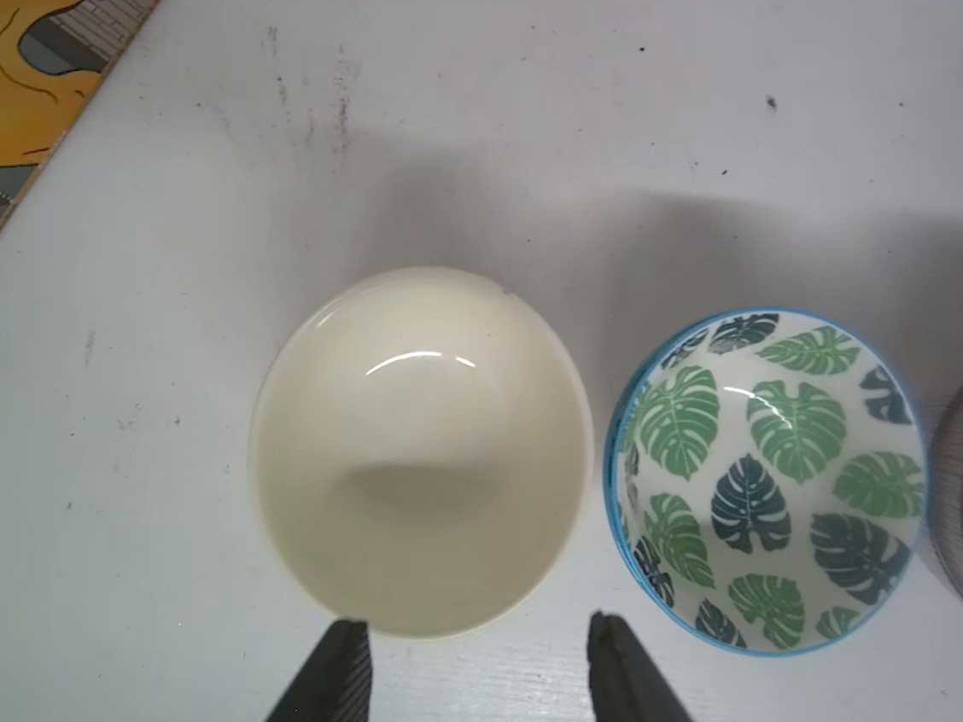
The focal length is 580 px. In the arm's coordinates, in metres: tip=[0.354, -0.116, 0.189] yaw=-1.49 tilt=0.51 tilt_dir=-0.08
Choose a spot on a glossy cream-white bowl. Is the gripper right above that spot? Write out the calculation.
Glossy cream-white bowl: pixel (420, 416)
Where the gripper would land: (448, 445)
Offset right in the image: about -0.013 m
Offset up in the image: about 0.017 m
Image right, in the arm's axes = (cos(yaw), sin(yaw)) = (cos(-1.49), sin(-1.49)) = (0.081, -0.997)
Image up, in the arm's axes = (-sin(yaw), cos(yaw)) = (0.997, 0.081)
Move = offset right * image right + offset up * image up = -0.013 * (0.081, -0.997) + 0.017 * (0.997, 0.081) = (0.016, 0.014) m
Target = tip + move = (0.354, -0.116) + (0.016, 0.014) = (0.370, -0.102) m
Length of the move = sqrt(0.016^2 + 0.014^2) = 0.021 m
Lined up (within 0.02 m)? 0.021 >= 0.02, so no
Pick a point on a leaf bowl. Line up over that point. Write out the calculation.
Leaf bowl: pixel (767, 484)
Where the gripper would land: (448, 445)
Offset right in the image: about 0.142 m
Offset up in the image: about -0.015 m
Image right, in the arm's axes = (cos(yaw), sin(yaw)) = (cos(-1.49), sin(-1.49)) = (0.081, -0.997)
Image up, in the arm's axes = (-sin(yaw), cos(yaw)) = (0.997, 0.081)
Move = offset right * image right + offset up * image up = 0.142 * (0.081, -0.997) + (-0.015) * (0.997, 0.081) = (-0.003, -0.143) m
Target = tip + move = (0.354, -0.116) + (-0.003, -0.143) = (0.351, -0.259) m
Length of the move = sqrt((-0.003)^2 + (-0.143)^2) = 0.143 m
Lined up before the move (within 0.02 m)? 0.143 >= 0.02, so no
